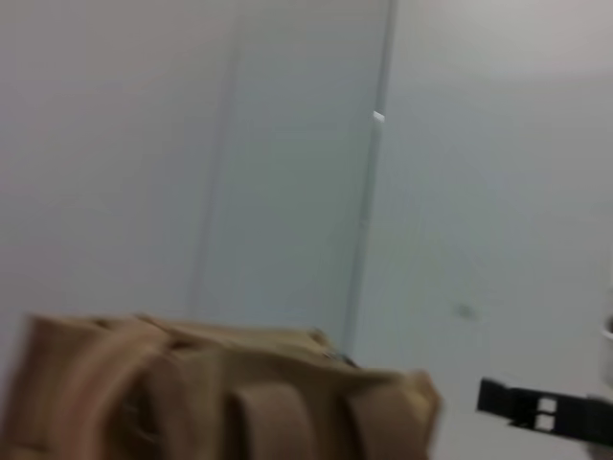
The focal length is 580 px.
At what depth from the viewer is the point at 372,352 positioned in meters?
0.935

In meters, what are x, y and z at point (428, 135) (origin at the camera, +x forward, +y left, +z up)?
(0.915, -0.201, 0.152)

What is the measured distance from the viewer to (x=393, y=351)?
0.919 metres

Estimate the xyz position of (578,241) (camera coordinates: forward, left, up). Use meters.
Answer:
(0.809, -0.382, -0.012)

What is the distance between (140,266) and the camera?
0.601m

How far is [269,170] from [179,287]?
208 mm

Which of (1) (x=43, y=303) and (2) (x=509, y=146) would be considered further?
(2) (x=509, y=146)

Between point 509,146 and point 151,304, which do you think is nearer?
point 151,304

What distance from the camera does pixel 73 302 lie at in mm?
542

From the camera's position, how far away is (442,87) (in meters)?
0.910

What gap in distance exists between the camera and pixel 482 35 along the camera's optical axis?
885mm

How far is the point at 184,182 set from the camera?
64.5 cm

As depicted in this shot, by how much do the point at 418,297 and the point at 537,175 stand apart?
0.249 meters

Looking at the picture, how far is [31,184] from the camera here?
1.639 feet

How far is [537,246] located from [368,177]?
27.9cm

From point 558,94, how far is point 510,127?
0.077 m

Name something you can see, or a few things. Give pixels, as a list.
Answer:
- bag (220,402)

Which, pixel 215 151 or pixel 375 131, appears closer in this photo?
pixel 215 151
